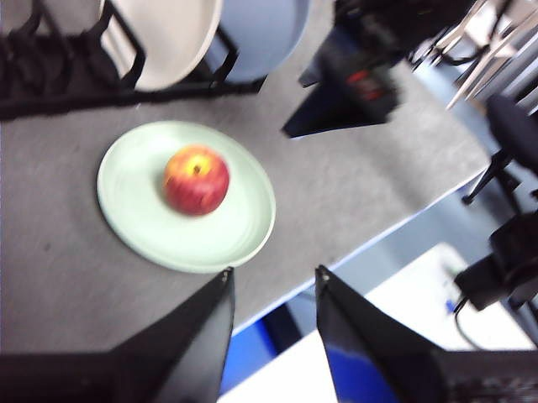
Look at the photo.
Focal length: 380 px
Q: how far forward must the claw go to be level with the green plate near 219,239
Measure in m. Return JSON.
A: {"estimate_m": 0.279}
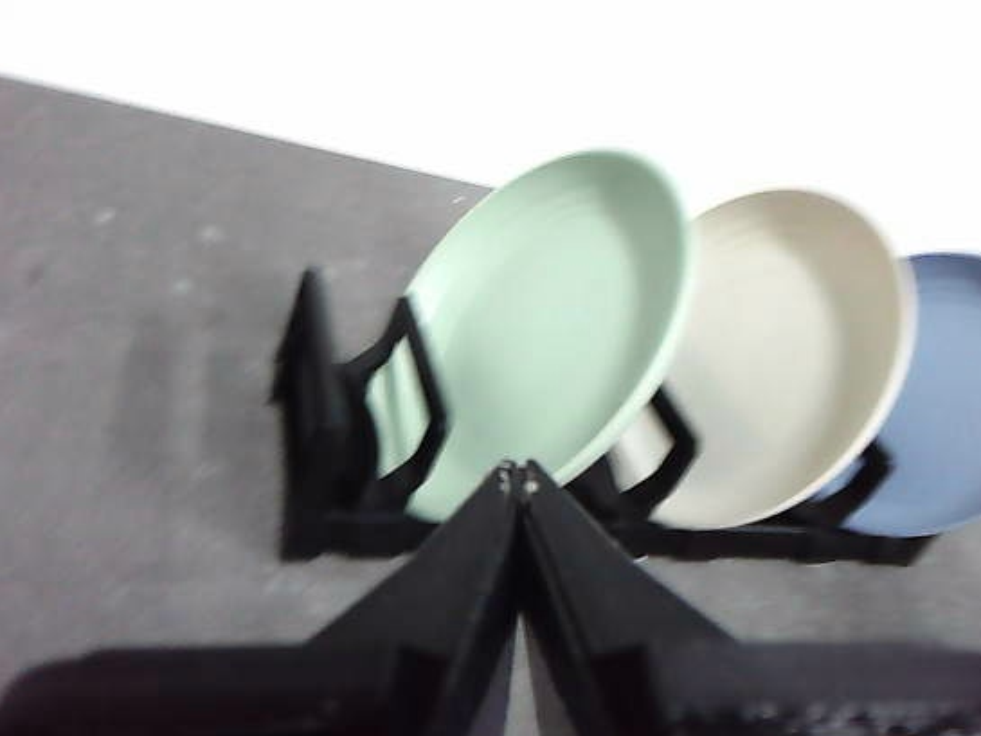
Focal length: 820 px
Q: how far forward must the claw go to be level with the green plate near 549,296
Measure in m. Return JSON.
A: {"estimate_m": 0.280}
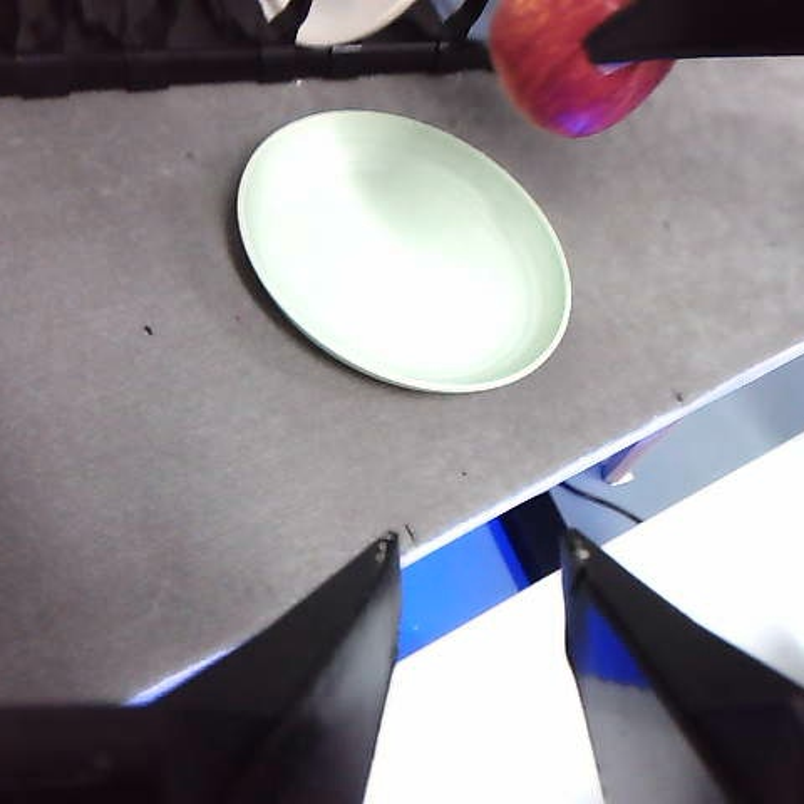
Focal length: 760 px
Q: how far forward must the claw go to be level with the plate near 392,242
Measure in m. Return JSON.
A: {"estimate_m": 0.348}
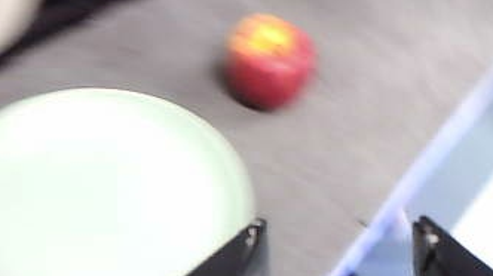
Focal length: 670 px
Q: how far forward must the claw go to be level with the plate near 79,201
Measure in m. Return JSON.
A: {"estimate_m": 0.311}
